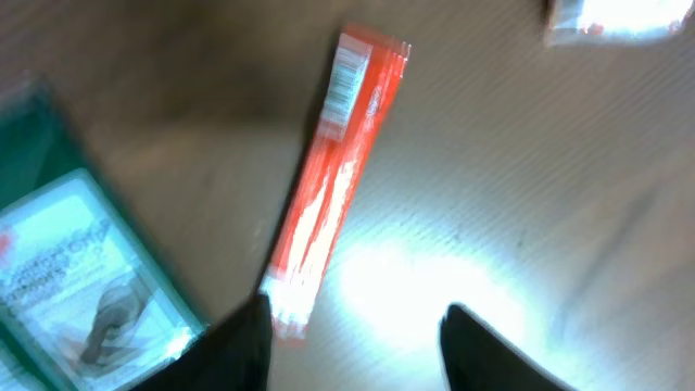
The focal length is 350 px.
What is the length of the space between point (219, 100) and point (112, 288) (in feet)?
0.34

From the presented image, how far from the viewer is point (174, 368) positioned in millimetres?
58

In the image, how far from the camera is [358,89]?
16.2 centimetres

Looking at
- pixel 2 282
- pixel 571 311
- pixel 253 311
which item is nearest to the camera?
pixel 253 311

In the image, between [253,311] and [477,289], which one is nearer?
[253,311]

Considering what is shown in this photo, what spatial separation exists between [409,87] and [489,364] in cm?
13.9

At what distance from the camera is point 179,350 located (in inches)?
7.00

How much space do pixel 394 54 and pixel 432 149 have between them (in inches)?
1.98

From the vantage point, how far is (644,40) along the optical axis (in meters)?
0.18

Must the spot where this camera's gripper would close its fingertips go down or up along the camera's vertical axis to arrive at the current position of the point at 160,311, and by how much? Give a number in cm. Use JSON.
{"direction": "down", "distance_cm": 2.3}

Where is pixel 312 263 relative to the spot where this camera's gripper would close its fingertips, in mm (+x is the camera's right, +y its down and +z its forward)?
(-19, 1, 86)

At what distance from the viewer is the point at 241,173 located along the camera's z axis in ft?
0.57

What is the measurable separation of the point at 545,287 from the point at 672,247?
0.271ft

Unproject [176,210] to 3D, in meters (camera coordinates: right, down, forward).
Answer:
(-0.087, 0.007, 0.176)

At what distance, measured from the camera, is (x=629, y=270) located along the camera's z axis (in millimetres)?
212

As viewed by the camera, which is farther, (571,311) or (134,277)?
(571,311)

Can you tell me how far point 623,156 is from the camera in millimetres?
195

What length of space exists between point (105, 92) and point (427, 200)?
164mm

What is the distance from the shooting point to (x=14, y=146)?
0.509 ft

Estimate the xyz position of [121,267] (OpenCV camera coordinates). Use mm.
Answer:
(-110, 34, 167)

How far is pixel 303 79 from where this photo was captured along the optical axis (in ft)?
0.55

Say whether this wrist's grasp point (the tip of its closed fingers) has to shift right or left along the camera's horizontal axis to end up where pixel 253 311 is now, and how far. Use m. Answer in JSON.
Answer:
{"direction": "left", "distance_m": 0.023}

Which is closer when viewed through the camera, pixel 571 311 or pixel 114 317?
pixel 114 317

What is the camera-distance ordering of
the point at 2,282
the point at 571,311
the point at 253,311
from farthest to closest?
1. the point at 571,311
2. the point at 2,282
3. the point at 253,311

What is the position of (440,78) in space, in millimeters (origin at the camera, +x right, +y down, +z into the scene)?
(45, -58, 175)

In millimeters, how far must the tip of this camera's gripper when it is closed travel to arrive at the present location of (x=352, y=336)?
117

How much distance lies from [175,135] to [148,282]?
7.3cm
